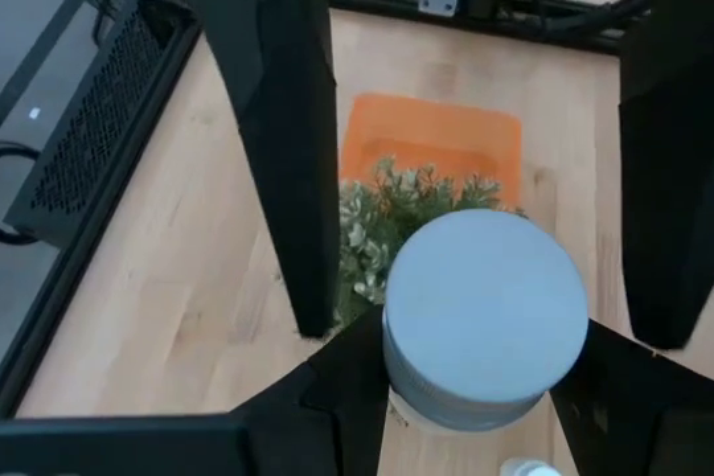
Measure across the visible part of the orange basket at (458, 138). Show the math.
Real size ≈ 21.2 cm
Edges: (347, 134), (519, 161)
Apparent size = sqrt((519 - 347)^2 + (161 - 134)^2) = 174 px
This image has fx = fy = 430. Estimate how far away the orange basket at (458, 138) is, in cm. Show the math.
Depth = focal length * real size / apparent size = 430 * 21.2 / 174 = 52.4 cm
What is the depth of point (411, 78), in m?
0.562
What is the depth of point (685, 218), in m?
0.069
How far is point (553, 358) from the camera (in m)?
0.064
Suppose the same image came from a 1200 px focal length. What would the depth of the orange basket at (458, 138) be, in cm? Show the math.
Depth = focal length * real size / apparent size = 1200 * 21.2 / 174 = 146.2 cm
